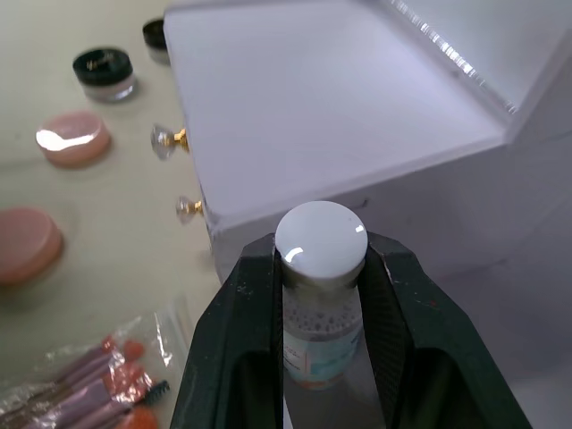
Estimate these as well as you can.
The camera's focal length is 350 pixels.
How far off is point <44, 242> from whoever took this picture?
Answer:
9 inches
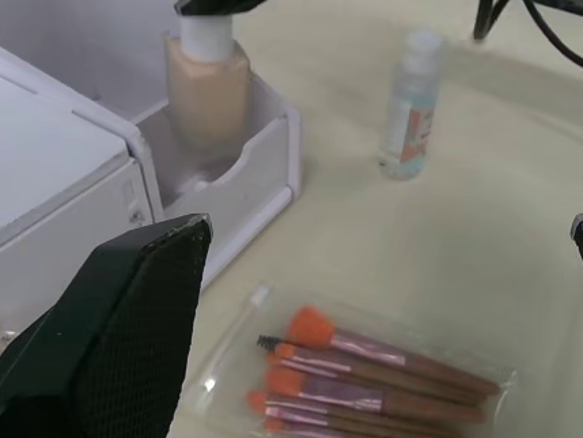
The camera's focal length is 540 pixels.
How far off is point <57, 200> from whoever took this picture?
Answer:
7 inches
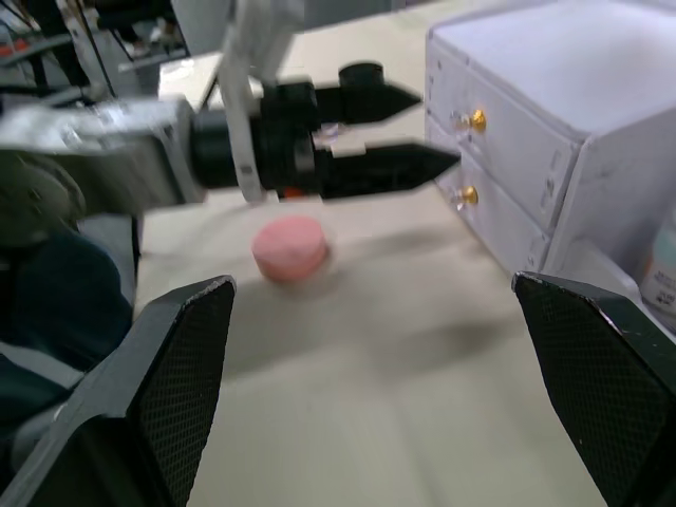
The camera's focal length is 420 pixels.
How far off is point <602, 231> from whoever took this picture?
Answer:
8 inches
